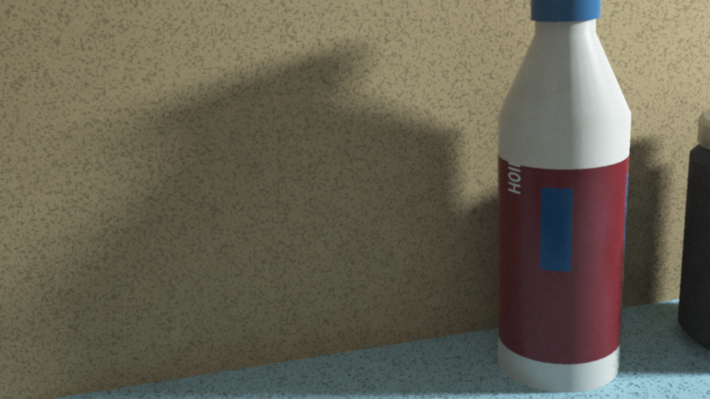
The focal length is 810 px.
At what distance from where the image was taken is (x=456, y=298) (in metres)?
0.43

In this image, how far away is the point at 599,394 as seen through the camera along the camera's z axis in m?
0.38

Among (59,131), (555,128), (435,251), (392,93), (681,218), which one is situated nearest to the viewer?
(555,128)

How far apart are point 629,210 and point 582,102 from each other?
12.4 centimetres

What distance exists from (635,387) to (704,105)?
0.16 meters

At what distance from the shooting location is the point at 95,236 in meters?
0.38

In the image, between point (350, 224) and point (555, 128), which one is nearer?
point (555, 128)

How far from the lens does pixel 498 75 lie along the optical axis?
40.4 centimetres

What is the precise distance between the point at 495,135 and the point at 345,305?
0.12 m

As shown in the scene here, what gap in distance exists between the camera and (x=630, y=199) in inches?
17.36

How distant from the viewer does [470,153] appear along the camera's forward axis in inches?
16.25

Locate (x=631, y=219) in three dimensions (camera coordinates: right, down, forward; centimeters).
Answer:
(15.3, 1.1, 44.5)

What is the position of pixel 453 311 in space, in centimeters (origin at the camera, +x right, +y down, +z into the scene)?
(5.4, 6.1, 43.7)

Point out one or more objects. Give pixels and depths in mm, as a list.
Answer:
- bottle (562,206): 352 mm

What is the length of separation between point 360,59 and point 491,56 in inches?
2.64

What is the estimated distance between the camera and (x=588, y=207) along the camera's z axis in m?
0.35

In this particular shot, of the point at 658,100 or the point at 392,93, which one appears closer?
the point at 392,93

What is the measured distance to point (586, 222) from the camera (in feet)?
1.16
